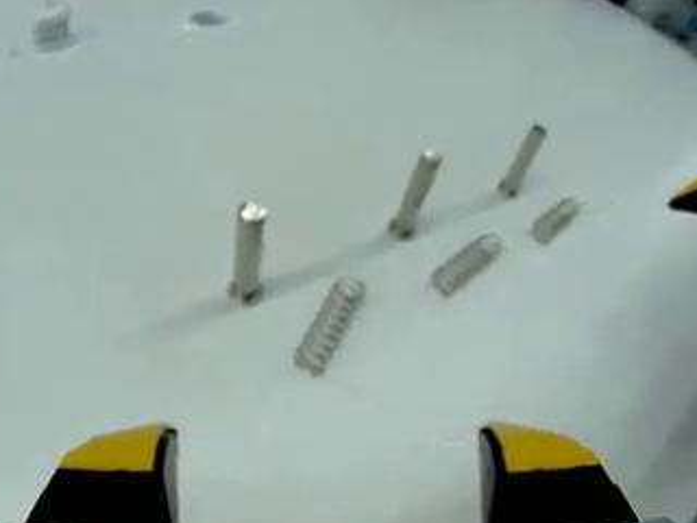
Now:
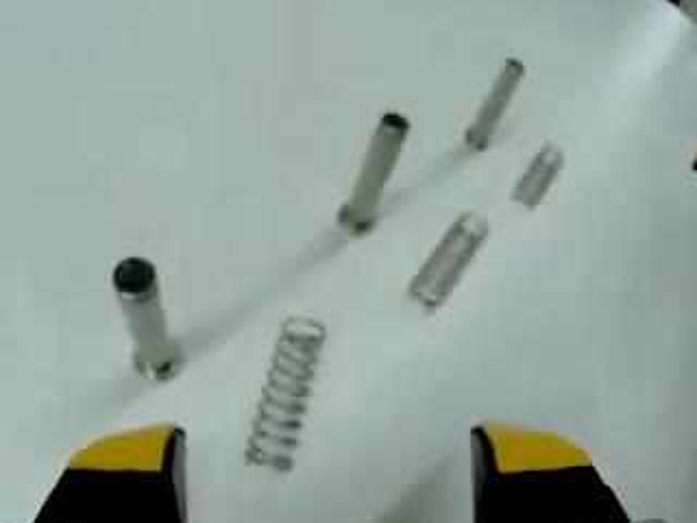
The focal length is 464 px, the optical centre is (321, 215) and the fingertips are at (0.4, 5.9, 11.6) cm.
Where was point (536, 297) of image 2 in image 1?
[532, 304]
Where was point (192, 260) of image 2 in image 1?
[278, 237]
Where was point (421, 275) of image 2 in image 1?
[441, 271]
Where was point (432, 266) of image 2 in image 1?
[450, 266]
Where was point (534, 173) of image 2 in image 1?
[549, 217]
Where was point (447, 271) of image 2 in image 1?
[462, 272]
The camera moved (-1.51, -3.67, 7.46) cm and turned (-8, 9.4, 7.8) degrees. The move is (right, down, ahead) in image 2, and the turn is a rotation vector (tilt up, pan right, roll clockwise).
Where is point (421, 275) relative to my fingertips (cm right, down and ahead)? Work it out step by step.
Same point in image 1: (441, 271)
Lens distortion: small
With the camera's turn undone = (441, 271) rotated by (8, -9.4, -7.8) degrees = (364, 194)
Parallax in y = 194 - 275 = -81 px
Pixels from centre = 194 - 215 = -21 px
Depth = (focal length × move down - pixels from centre × move ahead) / parallax = (464 × (-3.67) - (-21) × 7.46) / (-81) = (-1702.88 - (-156.66)) / (-81) = -1546.22 / (-81) = 19.1 cm
Right of the camera = (x - centre x) × depth / focal length = (421 - 321) × 19.1 / 464 = 4.1 cm
Down from the camera = (y - centre y) × depth / focal length = (275 - 215) × 19.1 / 464 = 2.5 cm
From the fingertips = (right, down, depth) - fingertips = (4.1, 2.5, 19.1) - (0.4, 5.9, 11.6) = (3.7, -3.4, 7.5) cm
Is that point where the fingertips would close? no
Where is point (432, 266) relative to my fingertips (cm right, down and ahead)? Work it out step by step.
Same point in image 1: (450, 266)
Lens distortion: small
With the camera's turn undone = (450, 266) rotated by (8, -9.4, -7.8) degrees = (372, 188)
Parallax in y = 188 - 266 = -78 px
Pixels from centre = 188 - 215 = -27 px
Depth = (focal length × move down - pixels from centre × move ahead) / parallax = (464 × (-3.67) - (-27) × 7.46) / (-78) = (-1702.88 - (-201.42)) / (-78) = -1501.46 / (-78) = 19.2 cm
Right of the camera = (x - centre x) × depth / focal length = (432 - 321) × 19.2 / 464 = 4.6 cm
Down from the camera = (y - centre y) × depth / focal length = (266 - 215) × 19.2 / 464 = 2.1 cm
From the fingertips = (right, down, depth) - fingertips = (4.6, 2.1, 19.2) - (0.4, 5.9, 11.6) = (4.2, -3.8, 7.6) cm
Is that point where the fingertips would close? no
